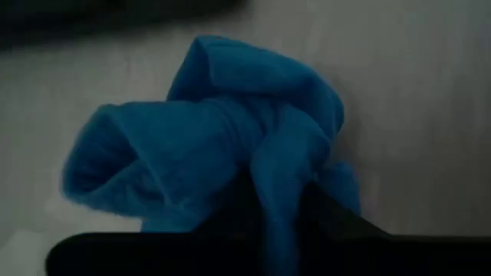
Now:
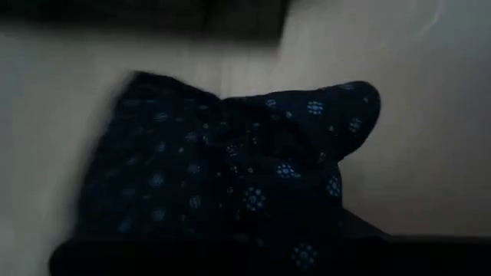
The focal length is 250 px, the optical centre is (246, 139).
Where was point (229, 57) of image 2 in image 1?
[171, 49]
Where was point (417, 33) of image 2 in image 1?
out of view
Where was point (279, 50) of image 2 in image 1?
[245, 18]
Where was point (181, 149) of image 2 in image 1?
hidden
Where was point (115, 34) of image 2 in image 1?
[11, 51]
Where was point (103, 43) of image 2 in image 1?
[2, 68]
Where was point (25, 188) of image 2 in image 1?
out of view
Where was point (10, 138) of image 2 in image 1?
out of view
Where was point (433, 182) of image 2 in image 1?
out of view
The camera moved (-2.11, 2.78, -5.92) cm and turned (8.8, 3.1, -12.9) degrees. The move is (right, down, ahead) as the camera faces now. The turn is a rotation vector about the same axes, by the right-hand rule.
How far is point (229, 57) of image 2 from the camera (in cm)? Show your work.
In image 1: (171, 49)
Lens distortion: small
Corrected for the turn = (171, 49) rotated by (-8.8, -3.1, 12.9) degrees = (177, 74)
Shift in x = 177 − 229 = -52 px
Pixels from centre = 177 − 246 = -69 px
Depth = (focal length × move right − pixels from centre × move ahead) ÷ shift = (250 × (-2.11) − (-69) × (-5.92)) ÷ (-52) = (-527.5 − 408.48) ÷ (-52) = -935.98 ÷ (-52) = 18.0 cm
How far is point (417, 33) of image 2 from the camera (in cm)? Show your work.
In image 1: out of view, so can't triangulate
Depth by eye ≈ 16.0 cm
